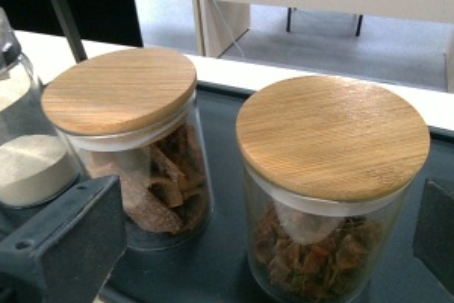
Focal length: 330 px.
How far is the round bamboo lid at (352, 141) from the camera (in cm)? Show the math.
Actual size ≈ 6.4 cm
Edges: (236, 122), (426, 154)
Size in pixels = sqrt((426 - 236)^2 + (154 - 122)^2) = 193 px
Distance from the camera = focal length * actual size / size in pixels = 330 * 6.4 / 193 = 10.9 cm
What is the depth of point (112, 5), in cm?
112.9
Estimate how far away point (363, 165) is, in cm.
10.3
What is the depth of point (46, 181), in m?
0.20
